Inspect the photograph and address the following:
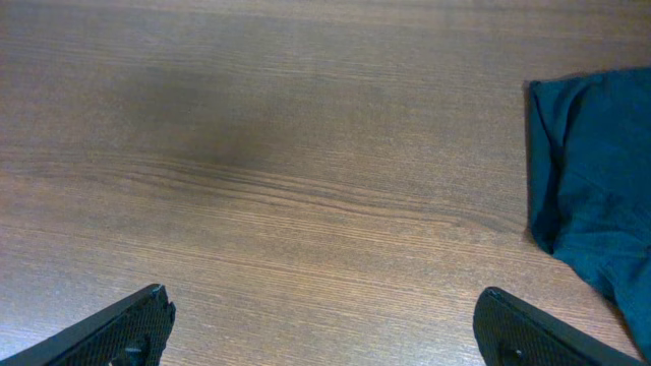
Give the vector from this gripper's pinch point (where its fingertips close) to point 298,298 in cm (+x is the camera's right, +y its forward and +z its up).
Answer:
(-2.4, 23.3, -8.1)

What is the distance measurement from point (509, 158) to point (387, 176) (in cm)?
14.1

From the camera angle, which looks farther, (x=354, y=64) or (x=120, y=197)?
(x=354, y=64)

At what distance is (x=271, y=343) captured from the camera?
31.4 cm

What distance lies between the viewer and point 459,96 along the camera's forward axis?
40.9 cm

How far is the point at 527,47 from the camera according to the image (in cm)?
43.3

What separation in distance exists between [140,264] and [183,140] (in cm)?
15.0

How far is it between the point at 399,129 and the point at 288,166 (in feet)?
0.455

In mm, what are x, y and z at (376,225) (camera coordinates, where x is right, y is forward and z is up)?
(58, 351, -46)

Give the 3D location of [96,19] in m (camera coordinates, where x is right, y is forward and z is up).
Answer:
(-0.338, 0.488, 0.243)

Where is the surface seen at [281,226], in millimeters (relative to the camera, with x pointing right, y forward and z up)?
(-44, 356, -47)

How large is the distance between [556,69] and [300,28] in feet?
1.118

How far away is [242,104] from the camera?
1.374ft

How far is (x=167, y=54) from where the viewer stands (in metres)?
0.456

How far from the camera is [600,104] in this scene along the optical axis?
372 mm

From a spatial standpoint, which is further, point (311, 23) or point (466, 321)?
point (311, 23)

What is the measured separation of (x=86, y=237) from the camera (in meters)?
0.361

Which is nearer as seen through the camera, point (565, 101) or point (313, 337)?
point (313, 337)

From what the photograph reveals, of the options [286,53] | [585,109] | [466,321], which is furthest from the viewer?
[286,53]

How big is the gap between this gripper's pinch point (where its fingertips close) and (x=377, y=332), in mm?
249

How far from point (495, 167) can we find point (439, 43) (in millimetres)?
189

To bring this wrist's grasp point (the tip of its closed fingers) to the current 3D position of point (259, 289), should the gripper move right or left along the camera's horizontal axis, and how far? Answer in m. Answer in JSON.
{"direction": "left", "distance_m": 0.063}

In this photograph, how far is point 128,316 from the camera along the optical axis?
0.246 feet

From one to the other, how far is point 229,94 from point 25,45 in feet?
1.068

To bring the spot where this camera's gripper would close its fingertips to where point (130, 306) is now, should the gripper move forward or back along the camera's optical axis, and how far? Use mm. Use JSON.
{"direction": "back", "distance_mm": 18}

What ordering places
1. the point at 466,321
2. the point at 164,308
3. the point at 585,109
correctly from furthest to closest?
the point at 585,109, the point at 466,321, the point at 164,308

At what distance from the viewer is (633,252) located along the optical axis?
30.5 centimetres
